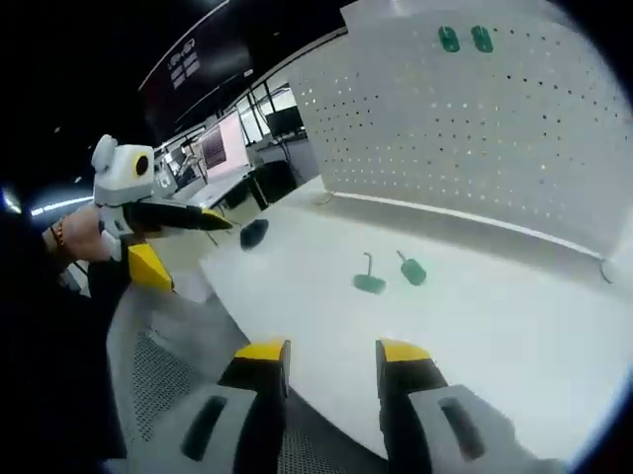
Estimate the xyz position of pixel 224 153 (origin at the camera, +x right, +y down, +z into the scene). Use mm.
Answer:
(-414, -348, 692)

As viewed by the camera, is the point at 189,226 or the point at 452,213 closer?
the point at 189,226

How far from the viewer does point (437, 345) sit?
0.602 feet

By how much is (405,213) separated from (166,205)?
403mm

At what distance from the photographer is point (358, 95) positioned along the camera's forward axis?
316mm

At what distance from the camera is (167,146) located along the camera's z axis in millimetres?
4433

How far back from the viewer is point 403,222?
1.226ft

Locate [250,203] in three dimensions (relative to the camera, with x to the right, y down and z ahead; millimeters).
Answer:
(-1285, -623, 3201)

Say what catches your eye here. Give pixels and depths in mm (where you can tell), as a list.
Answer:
- grey mesh chair [158, 375]
- white pegboard [475, 127]: 221 mm

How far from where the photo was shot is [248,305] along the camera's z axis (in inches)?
12.40

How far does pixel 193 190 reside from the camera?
3.249 metres

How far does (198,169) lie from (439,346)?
15.527ft

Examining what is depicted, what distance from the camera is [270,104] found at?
4363 mm

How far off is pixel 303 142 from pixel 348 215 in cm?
230.1

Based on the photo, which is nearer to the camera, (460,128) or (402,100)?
(460,128)

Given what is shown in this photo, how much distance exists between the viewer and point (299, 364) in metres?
0.213

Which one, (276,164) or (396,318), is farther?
(276,164)

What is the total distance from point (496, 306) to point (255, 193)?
2.978 ft
